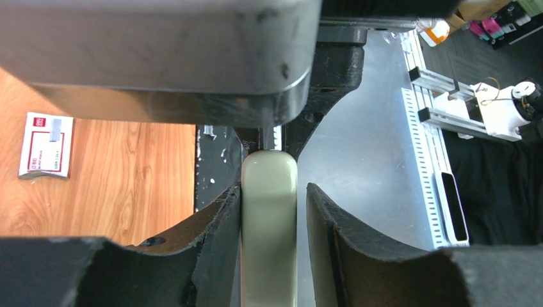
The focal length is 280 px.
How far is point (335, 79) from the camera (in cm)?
8.3
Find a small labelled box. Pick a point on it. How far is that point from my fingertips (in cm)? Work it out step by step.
Where the fingertips would meet: at (273, 188), depth ≈ 14.9 cm
Small labelled box: at (46, 153), depth ≈ 27.9 cm
Ahead = object depth - fingertip depth = 27.9 - 14.9 = 13.0 cm
Right of the fingertips ≈ -23.3 cm
Down from the fingertips ≈ -2.0 cm
Total distance = sqrt(ahead^2 + right^2 + down^2) = sqrt(13.0^2 + (-23.3)^2 + (-2.0)^2) = 26.8 cm
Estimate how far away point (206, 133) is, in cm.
38.1
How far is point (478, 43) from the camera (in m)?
3.328
